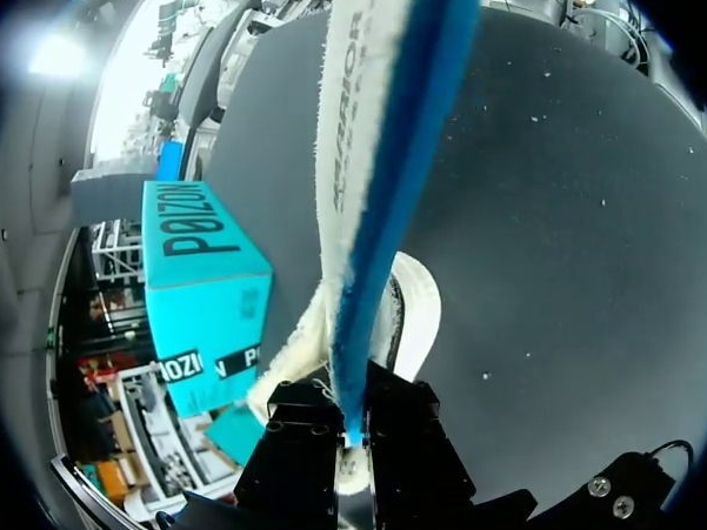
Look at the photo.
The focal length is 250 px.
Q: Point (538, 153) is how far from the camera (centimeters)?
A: Its depth is about 10.7 cm.
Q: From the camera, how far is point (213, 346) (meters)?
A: The depth is 0.273 m.
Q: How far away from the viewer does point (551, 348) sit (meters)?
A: It's about 0.110 m away.
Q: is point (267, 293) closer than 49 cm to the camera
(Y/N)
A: Y
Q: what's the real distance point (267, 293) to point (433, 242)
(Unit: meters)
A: Around 0.219 m, point to point.
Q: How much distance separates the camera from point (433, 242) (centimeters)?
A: Approximately 16.2 cm.
